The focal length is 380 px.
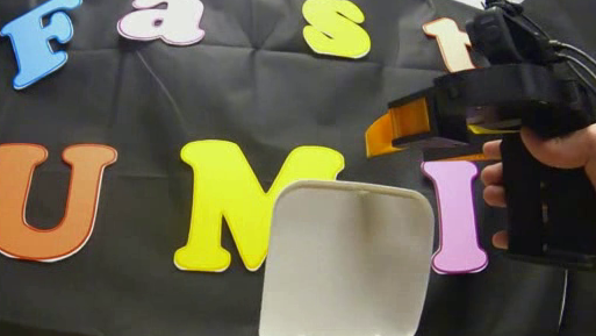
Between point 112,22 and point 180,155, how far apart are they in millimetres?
435

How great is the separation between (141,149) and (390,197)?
49.7 centimetres

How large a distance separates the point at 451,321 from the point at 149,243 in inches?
27.06

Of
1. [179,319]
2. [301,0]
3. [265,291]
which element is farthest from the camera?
[301,0]

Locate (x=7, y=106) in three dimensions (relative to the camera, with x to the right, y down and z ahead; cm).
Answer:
(-60.0, -18.8, 61.7)

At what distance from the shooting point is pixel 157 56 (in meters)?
0.746

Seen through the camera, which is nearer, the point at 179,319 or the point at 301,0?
the point at 179,319

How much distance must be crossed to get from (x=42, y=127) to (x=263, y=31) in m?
0.555

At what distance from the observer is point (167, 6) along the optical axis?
0.806m

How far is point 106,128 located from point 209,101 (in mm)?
218

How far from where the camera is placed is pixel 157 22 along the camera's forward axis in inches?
30.77

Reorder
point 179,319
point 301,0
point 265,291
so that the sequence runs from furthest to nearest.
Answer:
point 301,0 > point 179,319 > point 265,291

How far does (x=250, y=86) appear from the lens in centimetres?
77.4

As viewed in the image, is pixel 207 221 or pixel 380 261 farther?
pixel 207 221

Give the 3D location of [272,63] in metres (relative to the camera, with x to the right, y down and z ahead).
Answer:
(-0.042, -0.266, 0.813)

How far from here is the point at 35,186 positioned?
576 mm

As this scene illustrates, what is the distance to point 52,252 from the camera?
0.546 metres

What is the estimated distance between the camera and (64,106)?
65.4cm

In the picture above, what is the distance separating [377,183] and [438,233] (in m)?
0.179

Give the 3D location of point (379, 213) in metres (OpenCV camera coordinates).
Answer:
(0.080, 0.045, 0.353)

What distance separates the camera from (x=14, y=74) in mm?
645

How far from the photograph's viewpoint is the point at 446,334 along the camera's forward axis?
0.730 meters

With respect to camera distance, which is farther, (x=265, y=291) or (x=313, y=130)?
(x=313, y=130)
